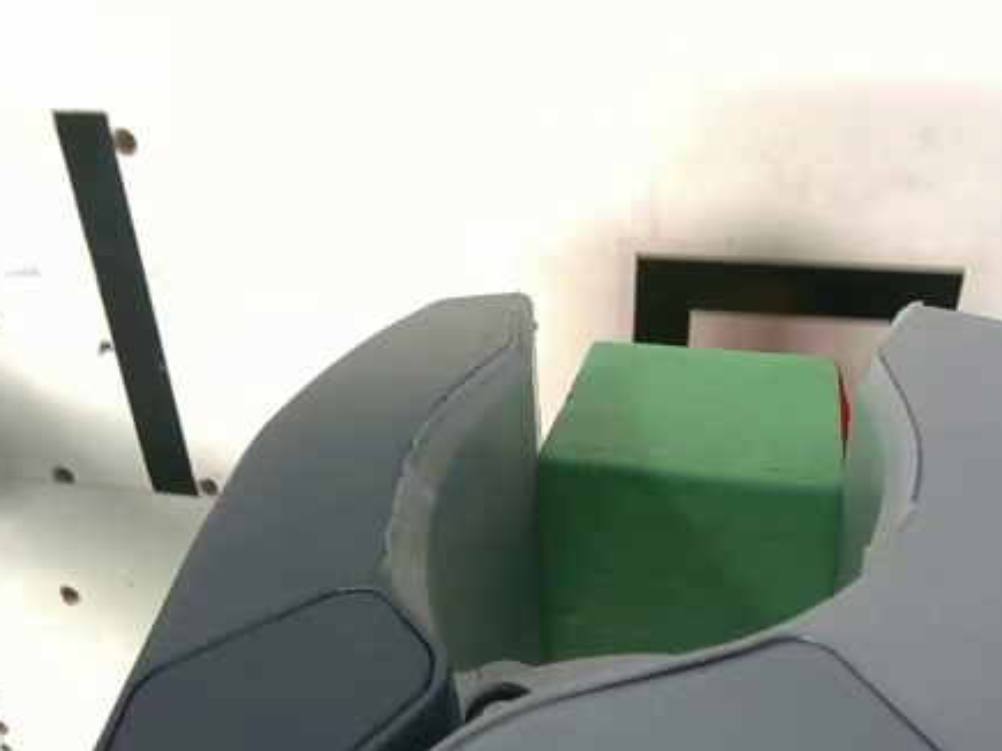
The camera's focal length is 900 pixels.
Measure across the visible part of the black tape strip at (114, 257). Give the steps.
Actual size ≈ 14.7 cm
Endpoints: (78, 110), (173, 490)
Size in the image = sqrt((173 - 78)^2 + (490 - 110)^2) = 392 px
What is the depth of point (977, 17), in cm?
23.5
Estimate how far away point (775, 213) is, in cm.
26.7
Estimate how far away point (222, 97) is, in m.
0.279
